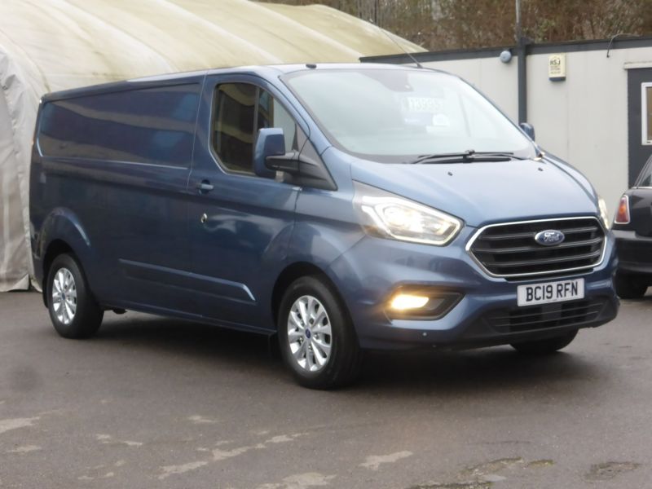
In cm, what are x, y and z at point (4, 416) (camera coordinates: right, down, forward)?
(-181, 97, 743)

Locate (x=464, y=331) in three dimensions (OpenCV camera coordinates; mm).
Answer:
(767, 482, 7309)

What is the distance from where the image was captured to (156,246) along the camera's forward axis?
917cm

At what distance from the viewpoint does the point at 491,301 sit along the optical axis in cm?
728

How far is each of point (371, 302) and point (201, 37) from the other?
14.7m

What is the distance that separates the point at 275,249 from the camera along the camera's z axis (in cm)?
800

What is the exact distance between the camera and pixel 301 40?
24.8m

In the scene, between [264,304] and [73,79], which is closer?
[264,304]

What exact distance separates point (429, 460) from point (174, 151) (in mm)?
3784

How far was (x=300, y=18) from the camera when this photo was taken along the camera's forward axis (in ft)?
93.2

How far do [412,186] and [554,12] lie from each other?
2875cm

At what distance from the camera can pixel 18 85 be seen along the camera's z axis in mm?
15023

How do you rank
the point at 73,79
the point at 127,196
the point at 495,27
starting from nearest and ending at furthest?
the point at 127,196
the point at 73,79
the point at 495,27

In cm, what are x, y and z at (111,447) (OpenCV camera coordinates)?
(-106, 100, 652)

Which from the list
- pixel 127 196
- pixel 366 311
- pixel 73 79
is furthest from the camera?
pixel 73 79

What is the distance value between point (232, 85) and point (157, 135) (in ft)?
2.88

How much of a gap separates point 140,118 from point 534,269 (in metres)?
3.45

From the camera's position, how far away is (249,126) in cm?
851

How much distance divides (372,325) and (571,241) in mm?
1289

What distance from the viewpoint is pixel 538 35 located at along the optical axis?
3500 centimetres

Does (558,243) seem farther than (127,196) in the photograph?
No

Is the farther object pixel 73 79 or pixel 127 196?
pixel 73 79

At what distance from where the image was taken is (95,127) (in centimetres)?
1021
